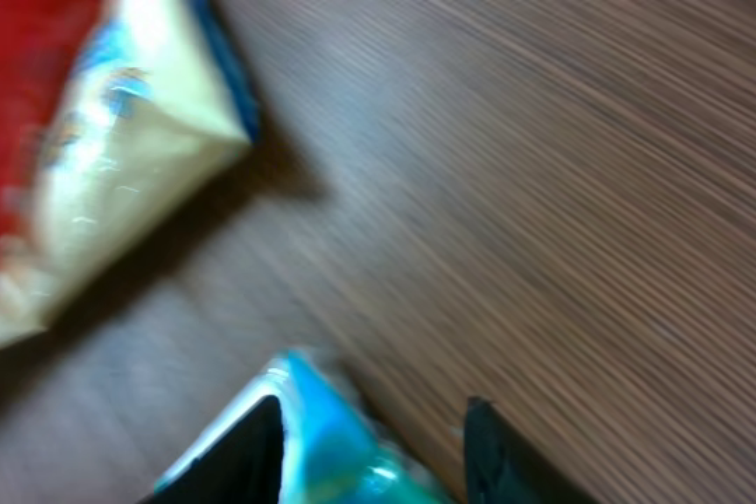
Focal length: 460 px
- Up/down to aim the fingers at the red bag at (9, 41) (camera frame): up
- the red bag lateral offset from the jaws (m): 0.113 to the left
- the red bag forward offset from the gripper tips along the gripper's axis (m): 0.080
